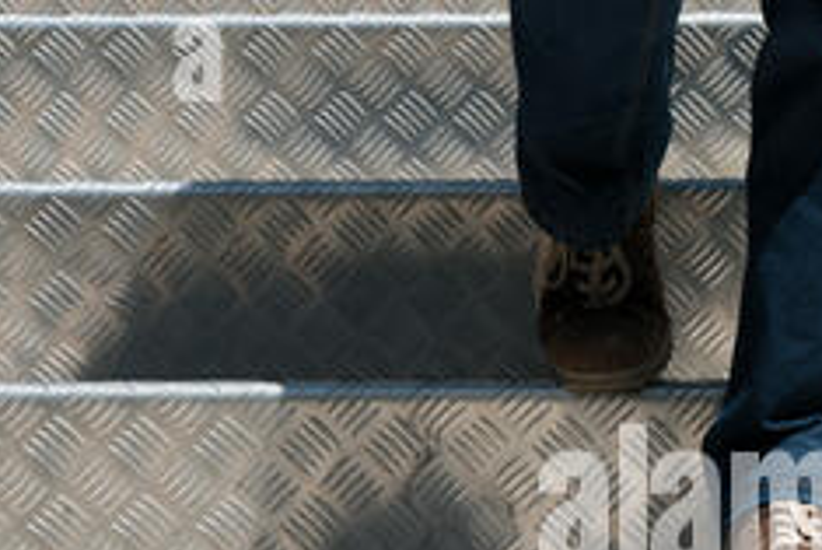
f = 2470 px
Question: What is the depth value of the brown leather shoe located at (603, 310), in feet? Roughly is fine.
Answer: Roughly 6 ft.

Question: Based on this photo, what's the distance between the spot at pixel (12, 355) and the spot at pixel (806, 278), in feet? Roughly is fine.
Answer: Roughly 2 ft.

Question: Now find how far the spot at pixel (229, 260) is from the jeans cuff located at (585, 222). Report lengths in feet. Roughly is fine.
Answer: Roughly 1 ft.

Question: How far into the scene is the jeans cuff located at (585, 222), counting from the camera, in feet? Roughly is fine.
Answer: Roughly 6 ft.

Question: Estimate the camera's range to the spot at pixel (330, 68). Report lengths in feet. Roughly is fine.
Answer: Roughly 7 ft.

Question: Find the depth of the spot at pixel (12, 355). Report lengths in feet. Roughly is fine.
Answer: Roughly 7 ft.

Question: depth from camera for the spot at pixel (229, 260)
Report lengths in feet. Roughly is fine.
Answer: Roughly 7 ft.

